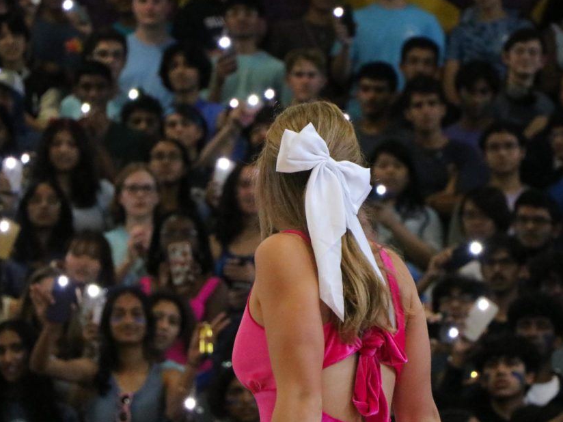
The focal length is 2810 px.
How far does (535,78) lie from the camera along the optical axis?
52.2ft

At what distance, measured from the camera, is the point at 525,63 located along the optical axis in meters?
15.1

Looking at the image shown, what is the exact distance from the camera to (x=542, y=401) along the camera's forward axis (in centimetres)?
1124

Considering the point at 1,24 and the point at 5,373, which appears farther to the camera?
the point at 1,24

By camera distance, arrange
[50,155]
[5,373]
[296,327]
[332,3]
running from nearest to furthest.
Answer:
[296,327] → [5,373] → [50,155] → [332,3]

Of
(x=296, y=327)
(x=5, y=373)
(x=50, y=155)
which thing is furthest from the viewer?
(x=50, y=155)

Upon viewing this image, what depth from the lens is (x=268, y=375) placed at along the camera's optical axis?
18.1 feet

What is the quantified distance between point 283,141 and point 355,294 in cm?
33

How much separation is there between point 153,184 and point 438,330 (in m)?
2.18

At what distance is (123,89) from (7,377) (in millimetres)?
4522

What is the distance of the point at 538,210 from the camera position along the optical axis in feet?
41.8

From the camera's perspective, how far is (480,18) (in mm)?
16538

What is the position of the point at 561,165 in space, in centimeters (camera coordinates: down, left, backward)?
(-23, -141, -1420)

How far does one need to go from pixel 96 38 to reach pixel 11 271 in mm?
2909

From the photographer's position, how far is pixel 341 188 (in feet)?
17.9

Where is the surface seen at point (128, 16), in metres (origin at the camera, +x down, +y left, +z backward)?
(-1.17, 0.92, -16.95)

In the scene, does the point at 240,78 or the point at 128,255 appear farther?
the point at 240,78

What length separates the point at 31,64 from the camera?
16.4 meters

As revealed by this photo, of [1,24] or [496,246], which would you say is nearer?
[496,246]

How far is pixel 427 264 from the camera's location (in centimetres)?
1302

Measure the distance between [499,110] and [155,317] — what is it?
402 centimetres

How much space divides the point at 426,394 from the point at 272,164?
1.97ft

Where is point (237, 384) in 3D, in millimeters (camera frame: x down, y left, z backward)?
(680, 173, -11064)
